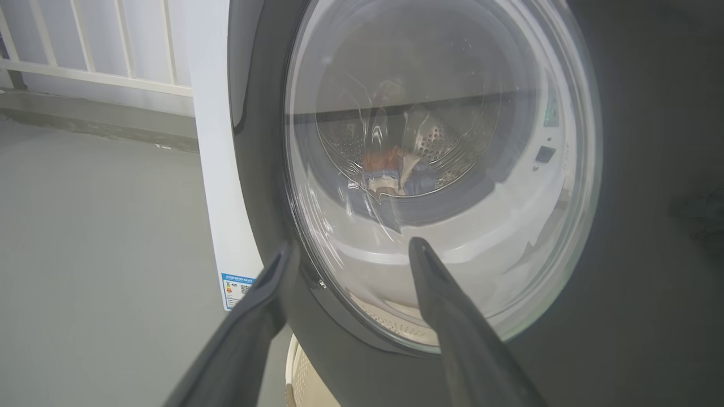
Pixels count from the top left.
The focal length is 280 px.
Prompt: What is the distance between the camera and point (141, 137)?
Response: about 1038 millimeters

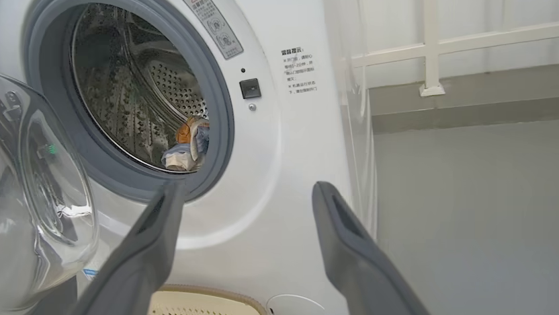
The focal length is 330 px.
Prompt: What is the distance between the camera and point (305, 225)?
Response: about 422 millimeters

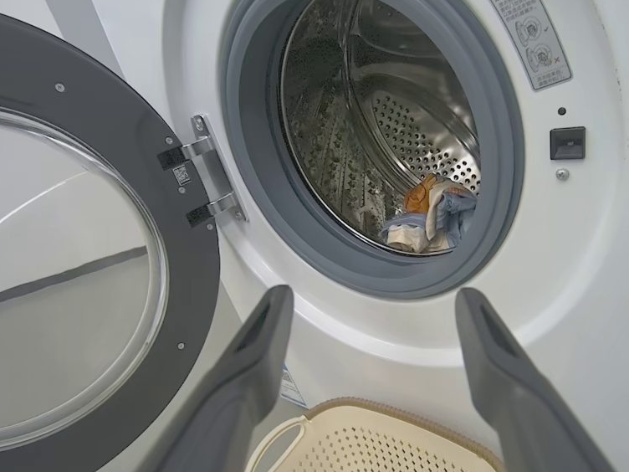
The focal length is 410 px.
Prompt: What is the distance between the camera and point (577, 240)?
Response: about 276 millimeters

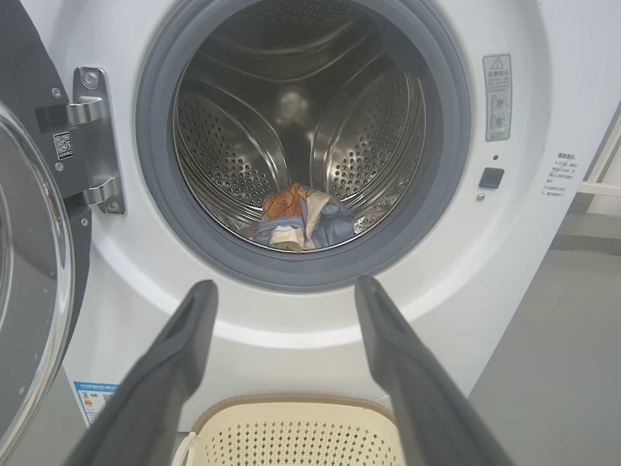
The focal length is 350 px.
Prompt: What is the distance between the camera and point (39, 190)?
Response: about 170 millimeters

